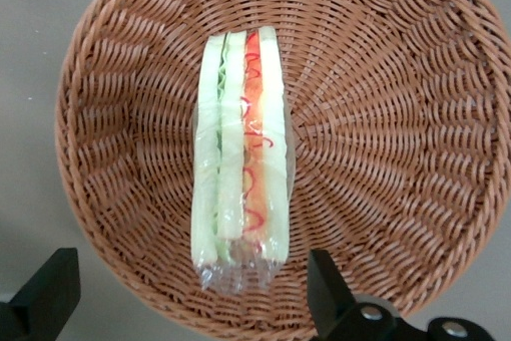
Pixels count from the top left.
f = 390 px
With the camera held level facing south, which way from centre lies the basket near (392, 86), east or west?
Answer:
West.
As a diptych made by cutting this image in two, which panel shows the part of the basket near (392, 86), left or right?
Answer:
Right.
